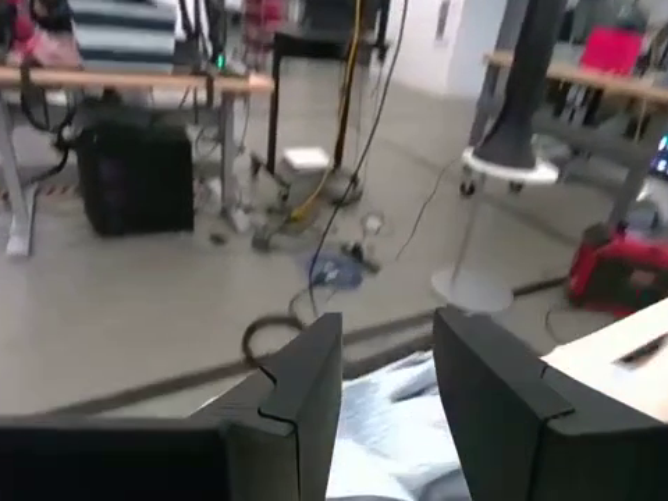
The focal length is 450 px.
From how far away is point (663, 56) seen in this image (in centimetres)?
284.4

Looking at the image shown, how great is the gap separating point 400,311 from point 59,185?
2144 mm

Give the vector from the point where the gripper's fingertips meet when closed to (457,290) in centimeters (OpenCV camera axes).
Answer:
(57.5, 16.9, 202.5)

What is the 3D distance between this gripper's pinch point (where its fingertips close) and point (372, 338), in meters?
1.70

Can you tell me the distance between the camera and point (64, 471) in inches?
1.38

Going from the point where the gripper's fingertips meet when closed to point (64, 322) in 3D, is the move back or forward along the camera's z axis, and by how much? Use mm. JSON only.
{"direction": "forward", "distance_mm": 1586}

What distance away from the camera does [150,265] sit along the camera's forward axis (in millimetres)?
2085

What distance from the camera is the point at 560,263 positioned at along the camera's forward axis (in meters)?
2.52

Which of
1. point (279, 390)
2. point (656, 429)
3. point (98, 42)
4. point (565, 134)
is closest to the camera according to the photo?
point (656, 429)

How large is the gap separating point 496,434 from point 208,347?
168.6cm

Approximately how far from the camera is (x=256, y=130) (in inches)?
148.05

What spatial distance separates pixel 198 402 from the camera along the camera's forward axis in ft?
4.67

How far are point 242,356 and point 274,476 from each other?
1.65 meters

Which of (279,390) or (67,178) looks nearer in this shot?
(279,390)

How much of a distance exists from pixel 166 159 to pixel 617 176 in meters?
2.43

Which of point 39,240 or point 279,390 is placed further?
point 39,240

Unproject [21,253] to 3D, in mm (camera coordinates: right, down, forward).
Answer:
(-1386, 16, 2037)

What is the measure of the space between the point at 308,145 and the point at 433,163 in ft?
3.69

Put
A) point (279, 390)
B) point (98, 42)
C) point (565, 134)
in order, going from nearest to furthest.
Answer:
point (279, 390), point (98, 42), point (565, 134)

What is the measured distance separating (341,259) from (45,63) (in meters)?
1.49

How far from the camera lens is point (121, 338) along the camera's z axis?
5.387 feet

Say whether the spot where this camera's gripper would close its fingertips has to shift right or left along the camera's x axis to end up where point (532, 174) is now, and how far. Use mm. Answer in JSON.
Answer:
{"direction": "right", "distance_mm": 760}

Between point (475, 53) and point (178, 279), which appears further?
point (475, 53)

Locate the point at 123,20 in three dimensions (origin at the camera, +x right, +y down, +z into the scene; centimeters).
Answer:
(-79.6, -87.1, 173.0)

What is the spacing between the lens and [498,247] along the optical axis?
2.64 meters

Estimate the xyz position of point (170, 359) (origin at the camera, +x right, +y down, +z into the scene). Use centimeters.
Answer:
(-56.6, 38.0, 158.0)

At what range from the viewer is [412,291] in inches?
82.92
